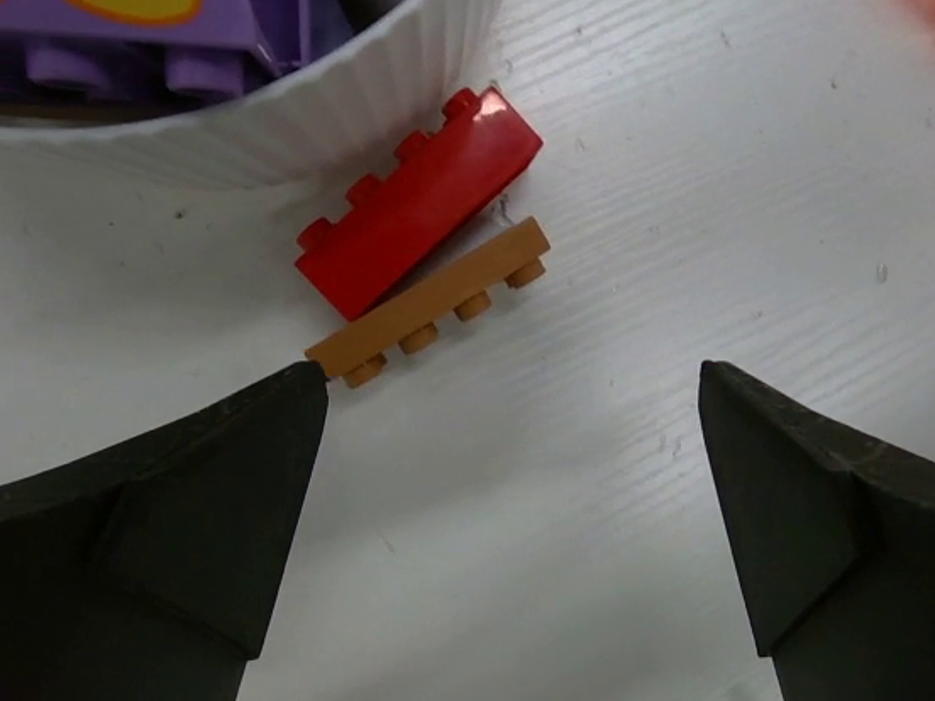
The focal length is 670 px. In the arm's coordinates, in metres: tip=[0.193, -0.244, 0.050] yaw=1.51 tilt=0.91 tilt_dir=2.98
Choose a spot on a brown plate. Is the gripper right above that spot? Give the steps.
Brown plate: at (431, 303)
Going straight down, the gripper lands at: (494, 362)
Gap right in the picture ≈ -0.017 m
Gap up in the picture ≈ 0.016 m
Picture right, in the arm's axes = (cos(yaw), sin(yaw)) = (cos(1.51), sin(1.51)) = (0.061, 0.998)
Picture up, in the arm's axes = (-sin(yaw), cos(yaw)) = (-0.998, 0.061)
Move = gap right · picture right + gap up · picture up = -0.017 · (0.061, 0.998) + 0.016 · (-0.998, 0.061) = (-0.017, -0.016) m
Goal = tip + move = (0.193, -0.244) + (-0.017, -0.016) = (0.176, -0.260) m
Distance to move = √((-0.017)² + (-0.016)²) = 0.023 m
Lined up (within 0.02 m)? 0.023 ≥ 0.02, so no
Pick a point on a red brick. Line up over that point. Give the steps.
Red brick: at (419, 200)
Going straight down, the gripper lands at: (494, 362)
Gap right in the picture ≈ -0.021 m
Gap up in the picture ≈ 0.041 m
Picture right, in the arm's axes = (cos(yaw), sin(yaw)) = (cos(1.51), sin(1.51)) = (0.061, 0.998)
Picture up, in the arm's axes = (-sin(yaw), cos(yaw)) = (-0.998, 0.061)
Move = gap right · picture right + gap up · picture up = -0.021 · (0.061, 0.998) + 0.041 · (-0.998, 0.061) = (-0.042, -0.018) m
Goal = tip + move = (0.193, -0.244) + (-0.042, -0.018) = (0.151, -0.262) m
Distance to move = √((-0.042)² + (-0.018)²) = 0.046 m
Lined up before the move (within 0.02 m)? 0.046 ≥ 0.02, so no
